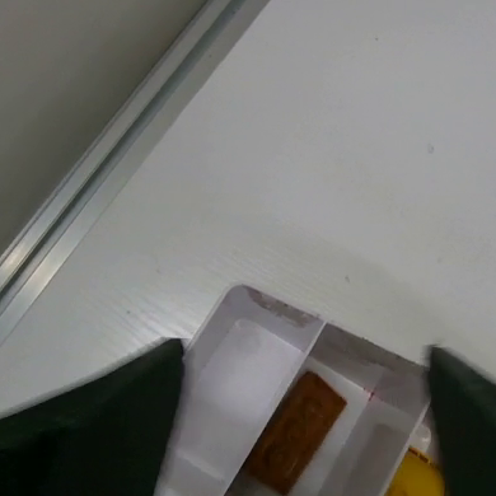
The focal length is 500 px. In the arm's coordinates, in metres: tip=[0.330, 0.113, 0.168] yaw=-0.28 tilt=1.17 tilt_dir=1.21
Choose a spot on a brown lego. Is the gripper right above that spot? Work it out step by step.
Brown lego: pixel (295, 431)
Where the gripper would land: (268, 398)
Error right in the picture ≈ 0.016 m
Error up in the picture ≈ -0.019 m
Picture right, in the arm's axes = (cos(yaw), sin(yaw)) = (cos(-0.28), sin(-0.28)) = (0.961, -0.276)
Picture up, in the arm's axes = (-sin(yaw), cos(yaw)) = (0.276, 0.961)
Move = error right × picture right + error up × picture up = 0.016 × (0.961, -0.276) + (-0.019) × (0.276, 0.961) = (0.010, -0.023) m
New position = tip + move = (0.330, 0.113) + (0.010, -0.023) = (0.340, 0.090) m
Distance to move = √(0.010² + (-0.023)²) = 0.025 m
Lined up (within 0.02 m)? 0.025 ≥ 0.02, so no
